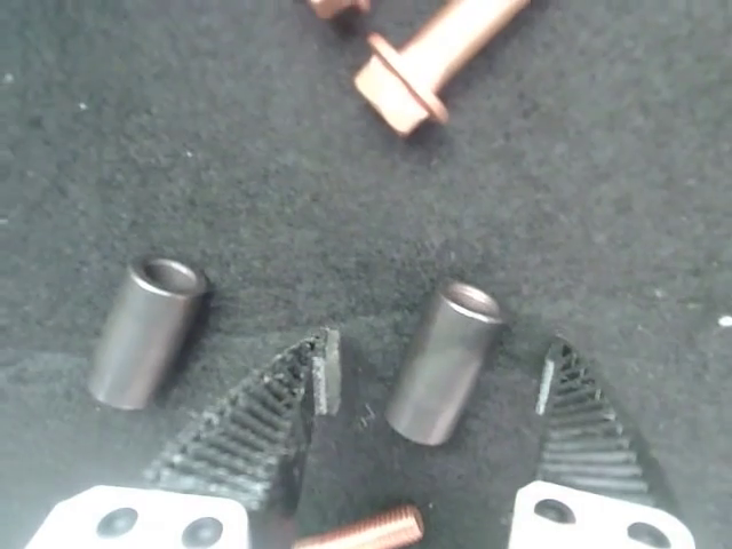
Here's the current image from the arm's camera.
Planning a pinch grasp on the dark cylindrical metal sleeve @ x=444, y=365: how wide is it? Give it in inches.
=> About 0.7 in, judging by the image.
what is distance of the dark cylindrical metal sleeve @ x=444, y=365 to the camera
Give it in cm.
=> Roughly 11.8 cm.
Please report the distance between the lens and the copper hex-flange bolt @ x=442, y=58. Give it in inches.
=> Looks like 4.0 in.
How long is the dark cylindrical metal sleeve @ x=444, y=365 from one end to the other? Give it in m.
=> I'd say 0.040 m.
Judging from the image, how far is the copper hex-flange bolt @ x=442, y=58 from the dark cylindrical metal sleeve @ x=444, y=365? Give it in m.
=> Close to 0.065 m.
